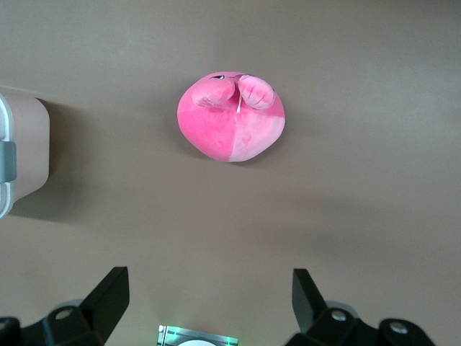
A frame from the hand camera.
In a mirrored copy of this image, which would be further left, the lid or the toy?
the toy
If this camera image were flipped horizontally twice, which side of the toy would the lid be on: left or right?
left
